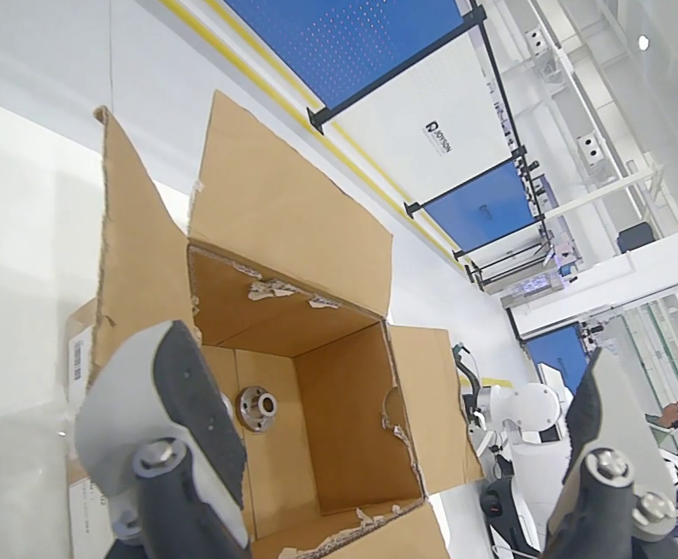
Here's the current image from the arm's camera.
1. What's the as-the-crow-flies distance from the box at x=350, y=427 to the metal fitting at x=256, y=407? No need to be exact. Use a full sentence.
The distance separating the box at x=350, y=427 and the metal fitting at x=256, y=407 is roughly 0.12 meters.
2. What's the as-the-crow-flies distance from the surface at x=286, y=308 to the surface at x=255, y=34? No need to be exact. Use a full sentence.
The distance separating the surface at x=286, y=308 and the surface at x=255, y=34 is roughly 2.24 meters.
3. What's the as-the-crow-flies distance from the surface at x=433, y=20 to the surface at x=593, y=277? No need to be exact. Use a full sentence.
The distance separating the surface at x=433, y=20 and the surface at x=593, y=277 is roughly 4.93 meters.
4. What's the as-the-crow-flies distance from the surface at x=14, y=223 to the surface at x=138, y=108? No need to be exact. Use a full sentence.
The distance separating the surface at x=14, y=223 and the surface at x=138, y=108 is roughly 1.27 meters.
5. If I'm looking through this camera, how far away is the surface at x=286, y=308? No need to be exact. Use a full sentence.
The distance from the camera to the surface at x=286, y=308 is 0.46 meters.
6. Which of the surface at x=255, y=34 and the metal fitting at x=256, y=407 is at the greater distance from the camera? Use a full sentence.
When the surface at x=255, y=34 and the metal fitting at x=256, y=407 are compared by camera distance, the farther is the surface at x=255, y=34.
